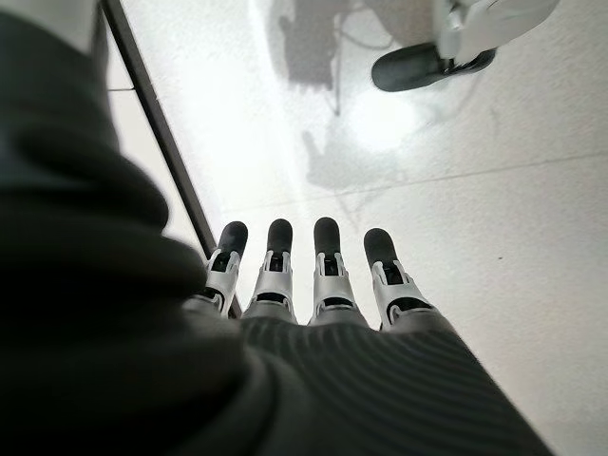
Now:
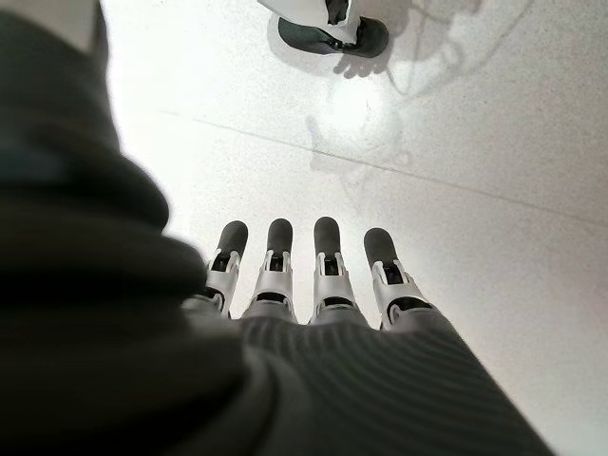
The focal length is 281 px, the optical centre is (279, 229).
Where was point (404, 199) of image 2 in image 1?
[571, 182]
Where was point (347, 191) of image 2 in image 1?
[495, 198]
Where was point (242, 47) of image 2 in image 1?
[337, 110]
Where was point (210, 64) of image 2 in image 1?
[308, 138]
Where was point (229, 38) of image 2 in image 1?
[322, 108]
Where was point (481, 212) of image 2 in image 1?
out of view
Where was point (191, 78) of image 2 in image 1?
[292, 158]
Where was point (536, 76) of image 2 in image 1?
out of view
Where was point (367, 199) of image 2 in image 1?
[524, 198]
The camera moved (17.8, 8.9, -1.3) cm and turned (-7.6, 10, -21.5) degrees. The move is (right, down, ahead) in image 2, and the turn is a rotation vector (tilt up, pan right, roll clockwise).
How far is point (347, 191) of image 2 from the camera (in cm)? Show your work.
In image 1: (495, 198)
Lens distortion: small
With the camera's turn undone = (495, 198) rotated by (7.6, -10, 21.5) degrees = (430, 231)
Shift in x = 430 − 347 = 83 px
Pixels from centre = 430 − 279 = 151 px
Depth = (focal length × move right − pixels from centre × move ahead) / shift = (281 × 17.8 − 151 × (-1.3)) / 83 = (5001.8 − (-196.3)) / 83 = 5198.1 / 83 = 62.6 cm
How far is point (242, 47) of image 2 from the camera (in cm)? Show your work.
In image 1: (337, 110)
Lens distortion: small
With the camera's turn undone = (337, 110) rotated by (7.6, -10, 21.5) degrees = (338, 91)
Shift in x = 338 − 242 = 96 px
Pixels from centre = 338 − 279 = 59 px
Depth = (focal length × move right − pixels from centre × move ahead) / shift = (281 × 17.8 − 59 × (-1.3)) / 96 = (5001.8 − (-76.7)) / 96 = 5078.5 / 96 = 52.9 cm
